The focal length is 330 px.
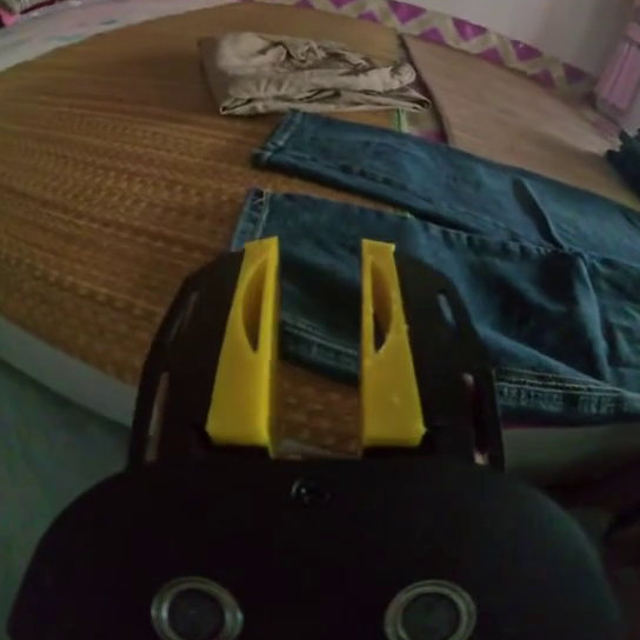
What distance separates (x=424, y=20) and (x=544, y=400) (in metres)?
2.35

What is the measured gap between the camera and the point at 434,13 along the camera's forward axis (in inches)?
55.92

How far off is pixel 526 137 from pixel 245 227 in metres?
0.85

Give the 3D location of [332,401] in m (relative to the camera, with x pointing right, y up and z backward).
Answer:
(0.009, -0.059, -0.240)

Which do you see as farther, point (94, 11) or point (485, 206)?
point (94, 11)

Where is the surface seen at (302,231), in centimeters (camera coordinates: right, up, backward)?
(-1.6, 8.3, -30.6)

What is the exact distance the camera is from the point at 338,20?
1299mm

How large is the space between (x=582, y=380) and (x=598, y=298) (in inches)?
6.68

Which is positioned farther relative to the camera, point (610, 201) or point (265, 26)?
point (265, 26)

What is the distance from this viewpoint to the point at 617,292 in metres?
0.36

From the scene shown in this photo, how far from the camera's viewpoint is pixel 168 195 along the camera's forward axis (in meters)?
0.32

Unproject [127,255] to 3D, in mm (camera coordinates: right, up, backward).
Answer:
(-177, 51, -273)

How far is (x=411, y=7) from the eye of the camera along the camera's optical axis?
141.8cm

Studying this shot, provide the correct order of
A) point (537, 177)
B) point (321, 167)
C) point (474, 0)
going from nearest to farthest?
point (321, 167), point (537, 177), point (474, 0)

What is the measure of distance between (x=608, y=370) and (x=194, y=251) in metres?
0.46

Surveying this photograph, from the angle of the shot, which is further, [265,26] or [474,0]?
[474,0]

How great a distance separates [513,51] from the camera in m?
1.51

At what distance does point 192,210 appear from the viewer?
31.6cm

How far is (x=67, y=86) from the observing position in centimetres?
43.9

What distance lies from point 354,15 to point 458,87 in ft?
4.43

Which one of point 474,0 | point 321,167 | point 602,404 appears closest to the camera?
point 602,404

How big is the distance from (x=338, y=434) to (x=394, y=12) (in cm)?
238.0

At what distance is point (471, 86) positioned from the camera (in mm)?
917
